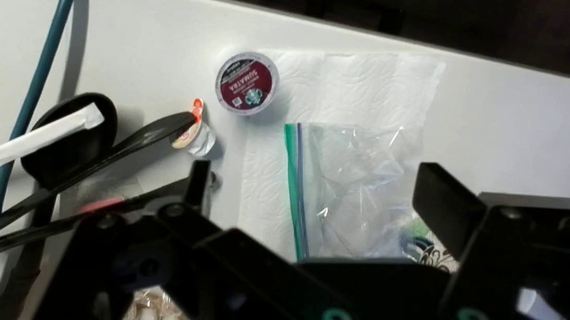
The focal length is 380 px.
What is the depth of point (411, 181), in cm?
42.4
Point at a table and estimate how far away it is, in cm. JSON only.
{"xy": [139, 34], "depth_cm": 29.4}
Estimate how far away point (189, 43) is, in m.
0.30
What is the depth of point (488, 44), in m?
1.35
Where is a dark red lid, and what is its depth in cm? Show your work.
Pixel: (247, 83)
Edges: (238, 114), (253, 52)
Apparent span = sqrt((253 - 238)**2 + (114 - 52)**2) = 64 px
Actual span ~ 5.1 cm
Depth = focal length * actual span / apparent span = 380 * 5.1 / 64 = 30.3 cm
